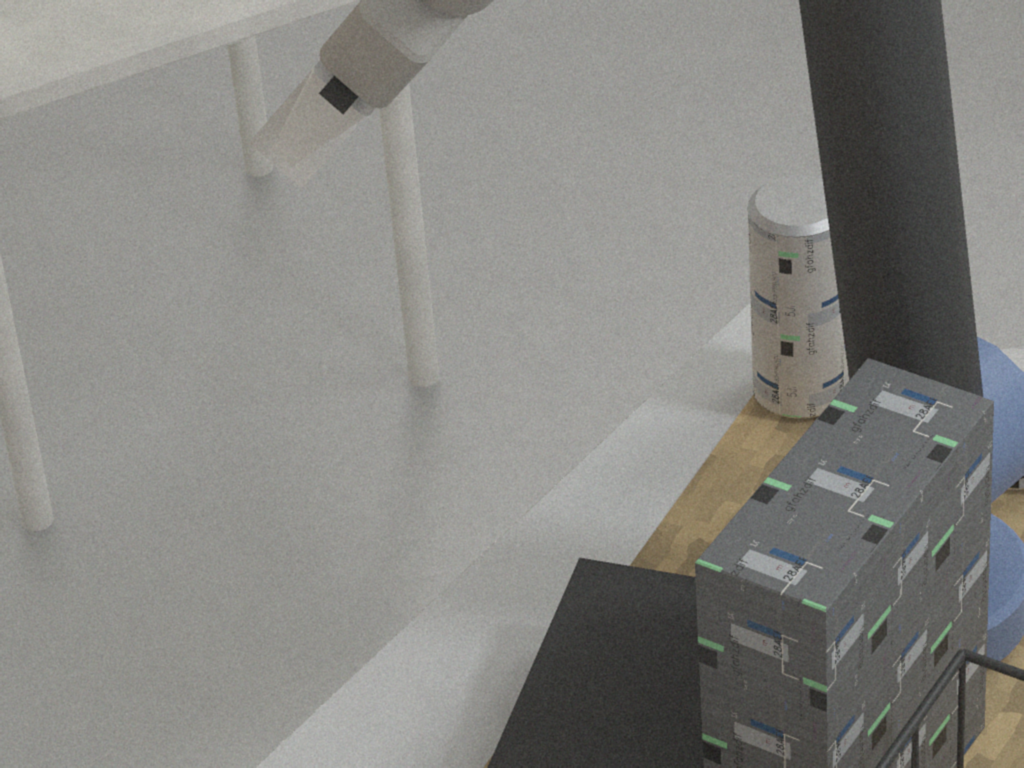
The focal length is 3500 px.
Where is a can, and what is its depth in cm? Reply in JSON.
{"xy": [794, 299], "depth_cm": 186.9}
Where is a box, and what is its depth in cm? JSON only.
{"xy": [853, 585], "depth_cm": 152.1}
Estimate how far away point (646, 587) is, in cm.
175.9
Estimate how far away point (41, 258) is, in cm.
339.0
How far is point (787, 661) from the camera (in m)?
1.536
